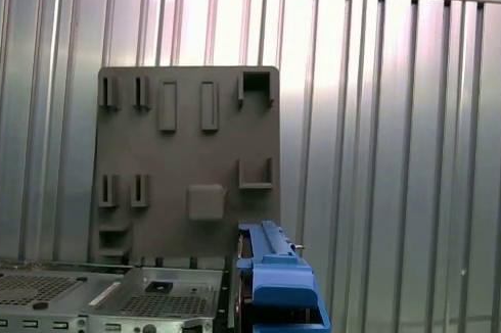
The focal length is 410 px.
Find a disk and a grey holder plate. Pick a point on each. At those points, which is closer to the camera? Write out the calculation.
Disk: at (276, 323), depth ≈ 10.6 cm
Grey holder plate: at (187, 164), depth ≈ 45.9 cm
Depths: 10.6 < 45.9
Answer: disk
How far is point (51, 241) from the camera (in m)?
0.462
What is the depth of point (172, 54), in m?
0.469
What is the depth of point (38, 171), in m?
0.463
